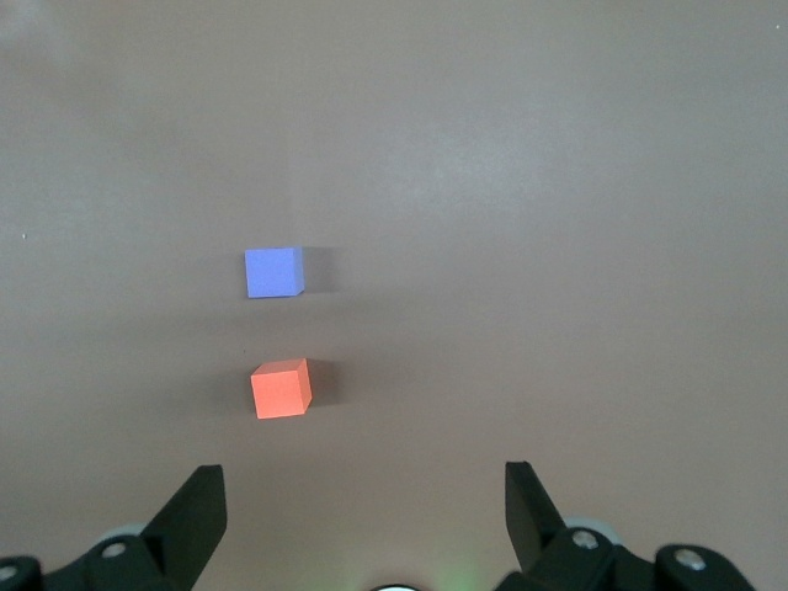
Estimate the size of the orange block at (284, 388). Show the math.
True span ≈ 7.3 cm
Edges: (254, 392), (310, 385)
Apparent span = √((310 - 254)² + (392 - 385)²) = 56 px
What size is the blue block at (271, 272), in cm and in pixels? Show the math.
True span ≈ 7.0 cm
Edges: (246, 274), (302, 271)
Apparent span = √((302 - 246)² + (274 - 271)²) = 56 px
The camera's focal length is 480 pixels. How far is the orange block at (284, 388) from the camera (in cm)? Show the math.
Depth = focal length × true span / apparent span = 480 × 7.3 / 56 = 62.6 cm
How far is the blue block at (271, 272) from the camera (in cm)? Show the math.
Depth = focal length × true span / apparent span = 480 × 7.0 / 56 = 60.0 cm
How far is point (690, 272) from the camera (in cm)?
65.2
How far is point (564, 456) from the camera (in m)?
0.697
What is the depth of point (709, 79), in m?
0.612
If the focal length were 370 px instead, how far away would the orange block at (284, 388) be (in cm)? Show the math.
Depth = focal length × true span / apparent span = 370 × 7.3 / 56 = 48.2 cm
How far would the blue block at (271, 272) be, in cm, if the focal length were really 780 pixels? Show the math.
Depth = focal length × true span / apparent span = 780 × 7.0 / 56 = 97.5 cm
